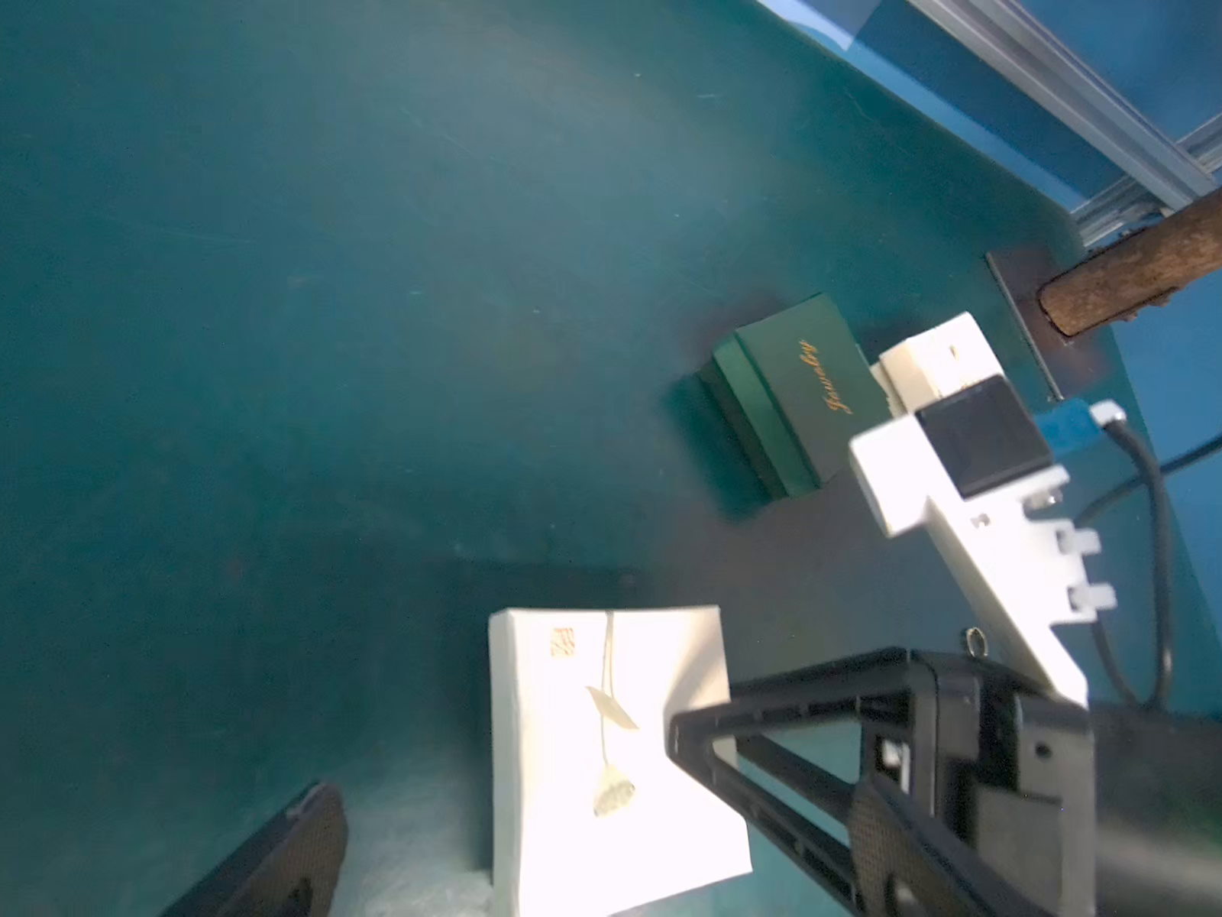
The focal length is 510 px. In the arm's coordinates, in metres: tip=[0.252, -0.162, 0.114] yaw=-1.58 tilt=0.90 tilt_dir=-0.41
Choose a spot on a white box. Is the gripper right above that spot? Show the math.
White box: at (577, 864)
Spot straight below the gripper: (485, 732)
Error right in the image ≈ 0.027 m
Error up in the image ≈ -0.035 m
Image right, in the arm's axes = (cos(yaw), sin(yaw)) = (cos(-1.58), sin(-1.58)) = (-0.009, -1.000)
Image up, in the arm's axes = (-sin(yaw), cos(yaw)) = (1.000, -0.009)
Move = error right * image right + error up * image up = 0.027 * (-0.009, -1.000) + (-0.035) * (1.000, -0.009) = (-0.035, -0.027) m
Goal = tip + move = (0.252, -0.162) + (-0.035, -0.027) = (0.217, -0.189) m
Distance to move = sqrt((-0.035)^2 + (-0.027)^2) = 0.044 m
Lined up (within 0.02 m)? 0.044 >= 0.02, so no
